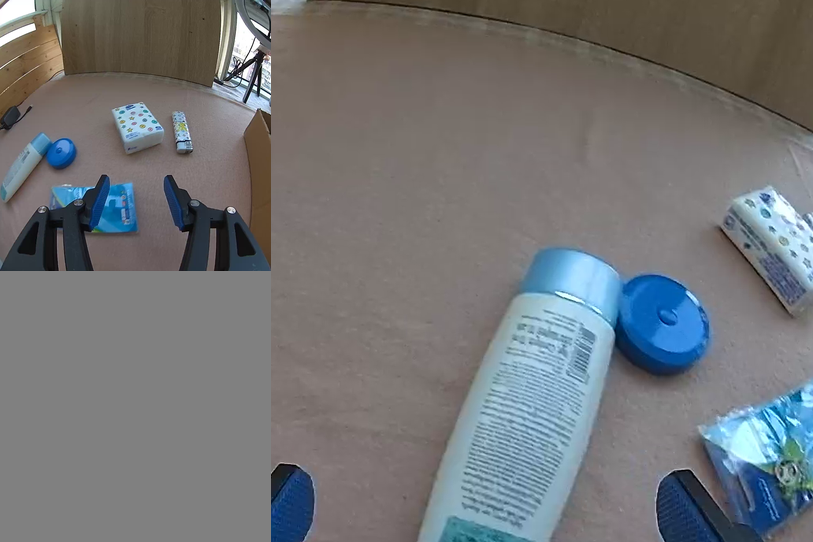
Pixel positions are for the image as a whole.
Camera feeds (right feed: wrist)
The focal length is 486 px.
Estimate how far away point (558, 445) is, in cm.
16.1
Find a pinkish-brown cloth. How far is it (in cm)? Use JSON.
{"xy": [405, 176], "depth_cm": 25.1}
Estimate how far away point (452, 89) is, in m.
0.305
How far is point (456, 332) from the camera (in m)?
0.207
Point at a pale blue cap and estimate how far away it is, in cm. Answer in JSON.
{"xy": [574, 281], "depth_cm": 19.5}
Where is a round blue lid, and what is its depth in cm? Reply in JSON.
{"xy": [663, 324], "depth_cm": 21.1}
